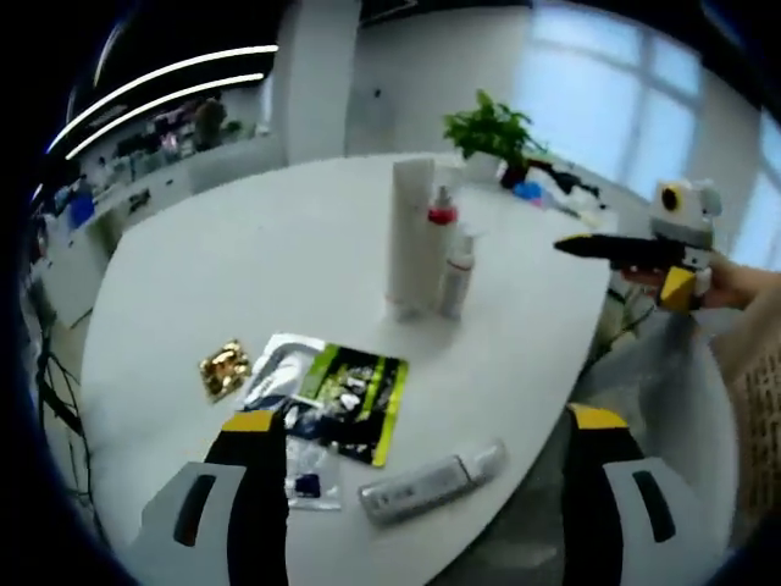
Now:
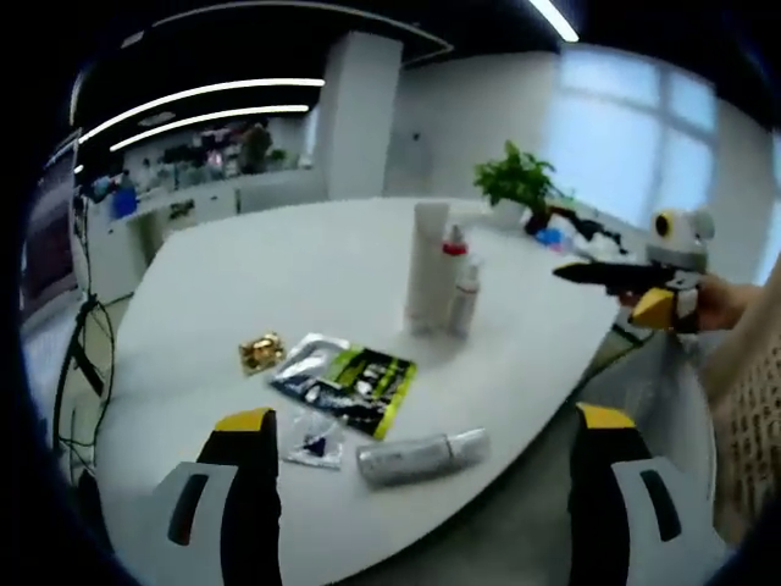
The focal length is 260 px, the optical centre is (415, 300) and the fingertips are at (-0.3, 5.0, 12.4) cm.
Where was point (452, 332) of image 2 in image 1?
[443, 316]
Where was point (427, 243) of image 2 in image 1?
[410, 211]
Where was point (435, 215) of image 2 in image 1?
[416, 176]
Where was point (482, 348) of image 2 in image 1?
[478, 333]
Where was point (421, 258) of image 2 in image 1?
[403, 229]
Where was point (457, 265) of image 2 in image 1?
[446, 236]
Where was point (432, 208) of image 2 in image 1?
[412, 168]
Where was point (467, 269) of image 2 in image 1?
[461, 241]
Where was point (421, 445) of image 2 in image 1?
[431, 471]
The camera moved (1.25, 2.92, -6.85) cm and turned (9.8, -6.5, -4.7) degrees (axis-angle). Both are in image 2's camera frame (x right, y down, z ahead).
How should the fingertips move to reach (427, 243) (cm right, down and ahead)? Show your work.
Same point in image 1: (410, 211)
Lens distortion: too large to triangulate
Estimated depth ≈ 30.8 cm
Right of the camera = (x − centre x) × depth ÷ focal length = (427 − 415) × 30.8 ÷ 260 = 1.4 cm
Down from the camera = (y − centre y) × depth ÷ focal length = (243 − 300) × 30.8 ÷ 260 = -6.8 cm
From the fingertips = (right, down, depth) − fingertips = (1.4, -6.8, 30.8) − (-0.3, 5.0, 12.4) = (1.7, -11.8, 18.4) cm
Between the fingers? no
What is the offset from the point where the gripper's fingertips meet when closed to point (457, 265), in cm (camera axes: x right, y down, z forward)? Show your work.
Same point in image 1: (446, 236)
Lens distortion: small
Without the rotation = (446, 236) rotated by (-9.8, 6.5, 4.7) degrees = (479, 285)
Disparity in x = 479 − 457 = 22 px
Pixels from centre = 479 − 415 = 64 px
Depth = (focal length × move right − pixels from centre × move ahead) ÷ disparity = (260 × 1.25 − 64 × (-6.85)) ÷ 22 = (325 − (-438.4)) ÷ 22 = 763.4 ÷ 22 = 34.7 cm
Right of the camera = (x − centre x) × depth ÷ focal length = (457 − 415) × 34.7 ÷ 260 = 5.6 cm
Down from the camera = (y − centre y) × depth ÷ focal length = (265 − 300) × 34.7 ÷ 260 = -4.7 cm
From the fingertips = (right, down, depth) − fingertips = (5.6, -4.7, 34.7) − (-0.3, 5.0, 12.4) = (5.9, -9.7, 22.3) cm
Between the fingers? no
